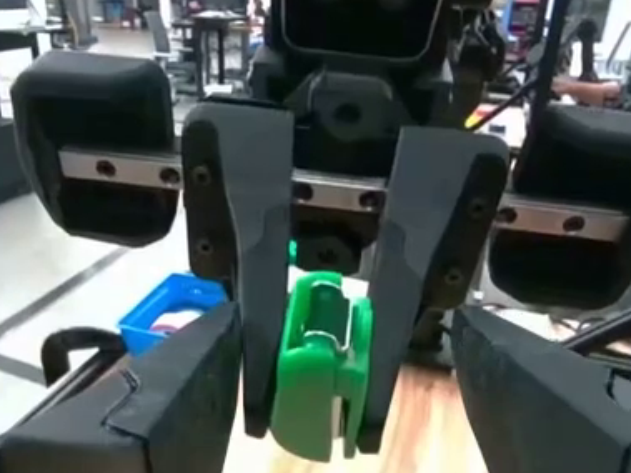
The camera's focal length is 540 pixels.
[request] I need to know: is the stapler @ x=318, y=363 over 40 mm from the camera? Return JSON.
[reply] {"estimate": true}
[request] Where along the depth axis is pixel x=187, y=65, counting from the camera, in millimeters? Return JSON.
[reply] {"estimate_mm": 5159}
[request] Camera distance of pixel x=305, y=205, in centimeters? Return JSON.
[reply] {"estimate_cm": 17.0}
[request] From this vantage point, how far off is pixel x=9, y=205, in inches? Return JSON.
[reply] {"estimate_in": 143.5}
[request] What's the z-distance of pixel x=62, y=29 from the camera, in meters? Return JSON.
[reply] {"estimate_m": 4.525}
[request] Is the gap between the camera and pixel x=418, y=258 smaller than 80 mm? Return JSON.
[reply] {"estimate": false}
